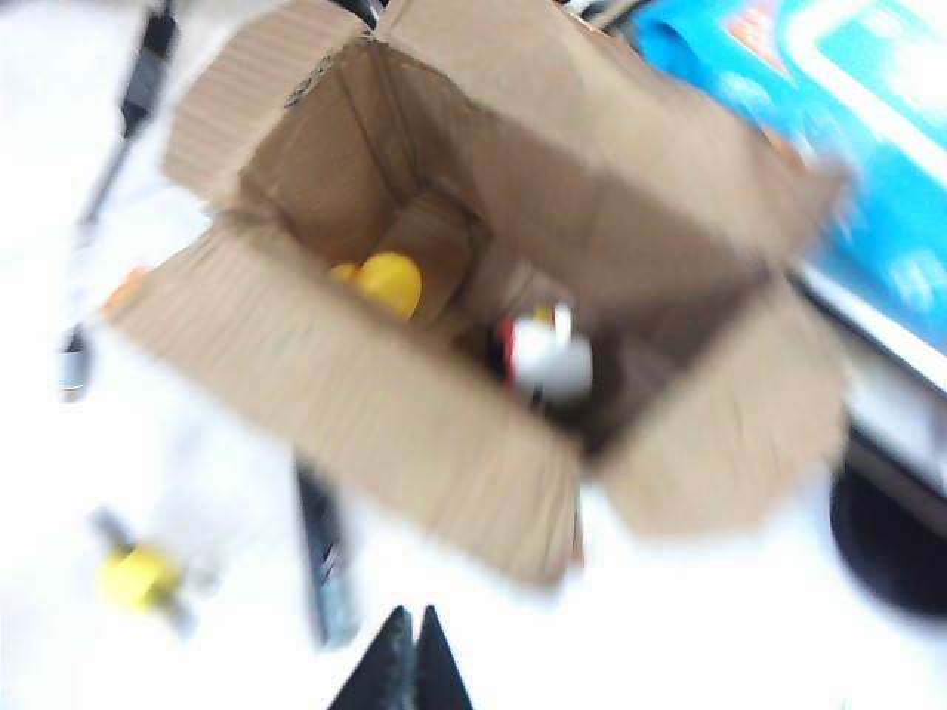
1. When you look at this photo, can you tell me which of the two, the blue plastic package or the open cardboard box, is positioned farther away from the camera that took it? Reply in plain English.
Looking at the blue plastic package and the open cardboard box, the one further back is the open cardboard box.
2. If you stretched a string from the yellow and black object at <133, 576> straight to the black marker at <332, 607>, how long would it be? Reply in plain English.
The yellow and black object at <133, 576> and the black marker at <332, 607> sit about 92 millimeters from each other.
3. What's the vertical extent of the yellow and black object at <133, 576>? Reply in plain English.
The yellow and black object at <133, 576> stands 49 millimeters high.
